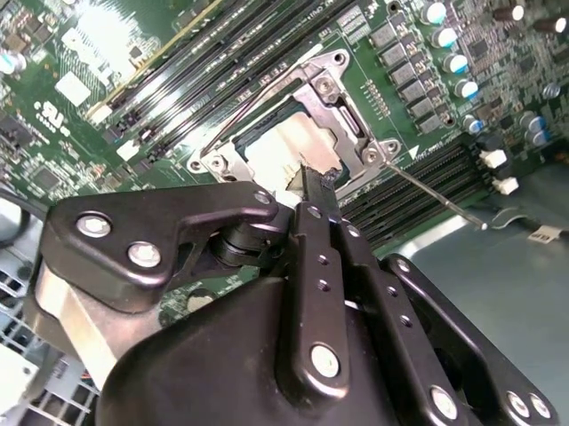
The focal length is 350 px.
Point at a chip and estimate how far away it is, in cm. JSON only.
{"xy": [44, 177], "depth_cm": 19.7}
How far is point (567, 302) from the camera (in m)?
0.149
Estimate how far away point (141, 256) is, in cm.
6.9
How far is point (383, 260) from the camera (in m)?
0.119
